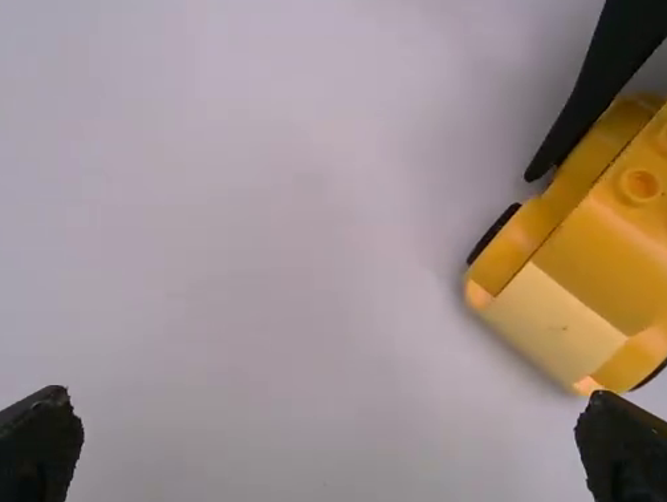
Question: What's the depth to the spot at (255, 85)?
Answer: 213 mm

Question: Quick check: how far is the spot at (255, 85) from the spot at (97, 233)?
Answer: 87 mm

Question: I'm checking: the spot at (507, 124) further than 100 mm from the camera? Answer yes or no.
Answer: yes

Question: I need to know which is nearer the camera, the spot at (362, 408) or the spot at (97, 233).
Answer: the spot at (362, 408)

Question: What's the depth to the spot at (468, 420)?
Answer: 171 mm

